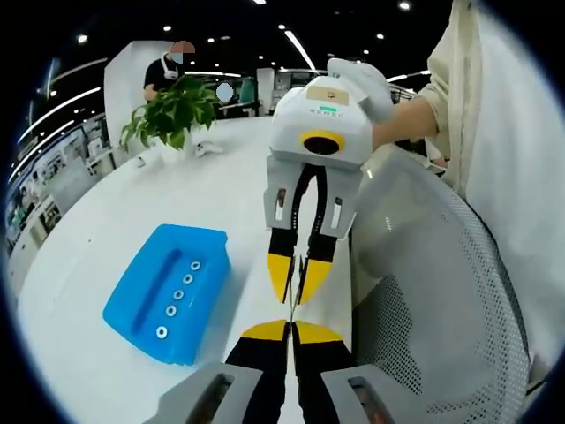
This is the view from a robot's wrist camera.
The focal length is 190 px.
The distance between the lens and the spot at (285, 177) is 152 millimetres.
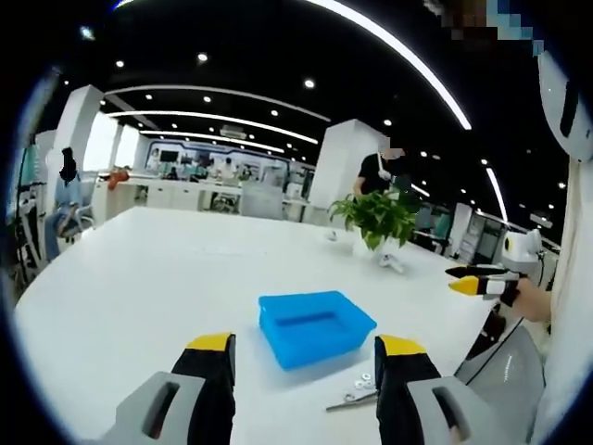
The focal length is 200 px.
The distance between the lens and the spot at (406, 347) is 83 millimetres.
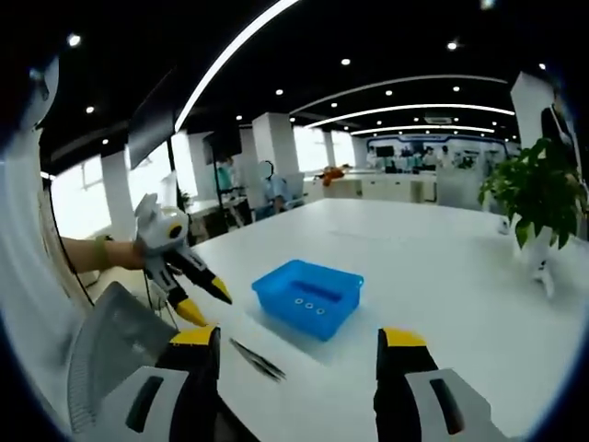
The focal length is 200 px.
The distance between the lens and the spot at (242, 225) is 2428 millimetres.
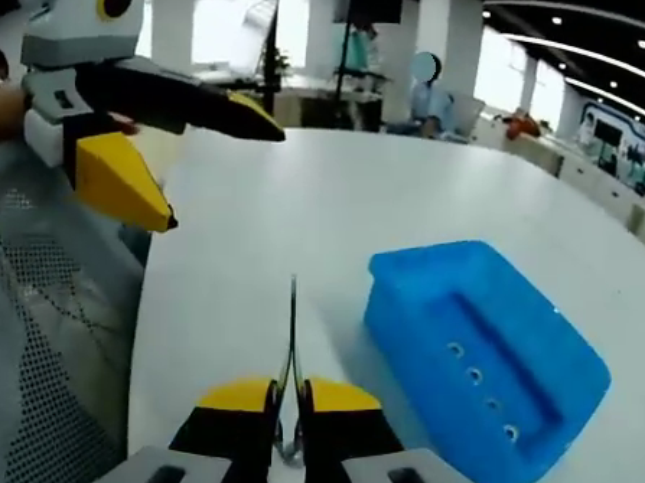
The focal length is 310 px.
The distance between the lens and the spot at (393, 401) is 167 millimetres.
